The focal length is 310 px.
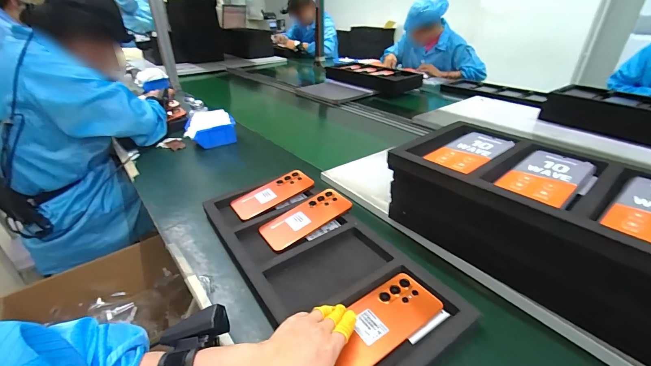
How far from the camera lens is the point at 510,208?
362 mm

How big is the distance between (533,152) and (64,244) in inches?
50.79

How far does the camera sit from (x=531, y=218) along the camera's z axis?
34.6cm

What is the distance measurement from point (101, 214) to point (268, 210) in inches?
28.62

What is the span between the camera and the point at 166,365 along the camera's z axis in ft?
0.981

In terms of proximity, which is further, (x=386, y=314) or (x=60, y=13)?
(x=60, y=13)

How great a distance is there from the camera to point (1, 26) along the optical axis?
4.806 feet

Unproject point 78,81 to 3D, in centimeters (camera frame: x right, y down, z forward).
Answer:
(-64.4, -26.4, 81.0)

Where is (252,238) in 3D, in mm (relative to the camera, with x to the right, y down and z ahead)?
(-132, 101, 564)

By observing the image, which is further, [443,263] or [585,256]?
[443,263]

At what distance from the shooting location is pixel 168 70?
1.481 m

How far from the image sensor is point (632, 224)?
0.327 m

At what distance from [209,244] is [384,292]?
32.3 centimetres

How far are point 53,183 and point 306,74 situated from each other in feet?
5.949

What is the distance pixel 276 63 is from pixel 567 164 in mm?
2048

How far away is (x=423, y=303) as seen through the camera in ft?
1.395

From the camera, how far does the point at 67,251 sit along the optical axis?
1.015m

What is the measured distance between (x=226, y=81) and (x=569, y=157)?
176.3 centimetres

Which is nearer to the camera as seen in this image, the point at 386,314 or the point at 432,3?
the point at 386,314

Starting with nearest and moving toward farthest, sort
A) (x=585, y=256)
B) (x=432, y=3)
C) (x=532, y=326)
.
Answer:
1. (x=585, y=256)
2. (x=532, y=326)
3. (x=432, y=3)

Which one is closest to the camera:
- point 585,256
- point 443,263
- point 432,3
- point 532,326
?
point 585,256

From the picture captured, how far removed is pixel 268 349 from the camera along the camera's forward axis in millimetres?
311

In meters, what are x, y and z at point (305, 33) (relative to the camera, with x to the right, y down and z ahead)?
(-0.157, -1.175, 2.432)
